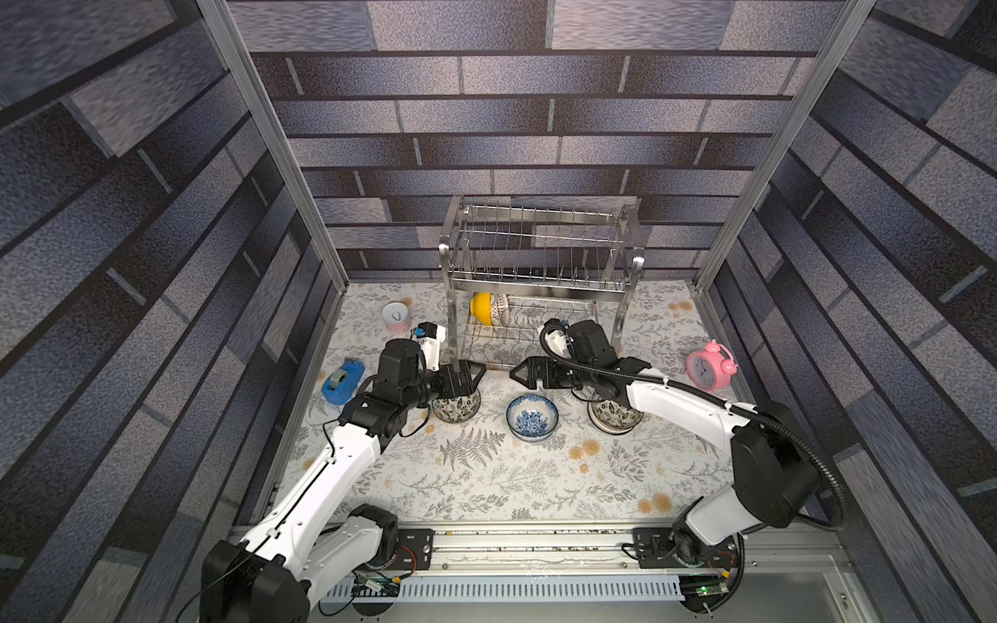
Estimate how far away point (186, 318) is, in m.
0.656
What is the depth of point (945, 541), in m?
0.580
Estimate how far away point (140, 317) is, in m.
0.573
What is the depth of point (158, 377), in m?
0.604
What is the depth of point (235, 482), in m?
0.785
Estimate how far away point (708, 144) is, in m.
0.936
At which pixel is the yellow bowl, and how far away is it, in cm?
(481, 305), 102.8 cm
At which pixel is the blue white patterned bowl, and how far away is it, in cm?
(530, 418), 90.5 cm
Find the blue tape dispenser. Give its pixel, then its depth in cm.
(345, 381), 96.0 cm
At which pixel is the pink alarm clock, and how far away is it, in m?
(711, 368), 0.918 m
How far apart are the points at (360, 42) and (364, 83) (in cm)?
7.6
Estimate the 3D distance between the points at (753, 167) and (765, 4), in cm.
35.6
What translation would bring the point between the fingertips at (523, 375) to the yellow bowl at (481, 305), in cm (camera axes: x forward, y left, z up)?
17.7, 10.6, 16.4
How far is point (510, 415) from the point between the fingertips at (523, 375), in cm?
10.8
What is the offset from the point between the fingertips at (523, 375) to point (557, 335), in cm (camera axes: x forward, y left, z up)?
-5.6, -6.9, 9.3
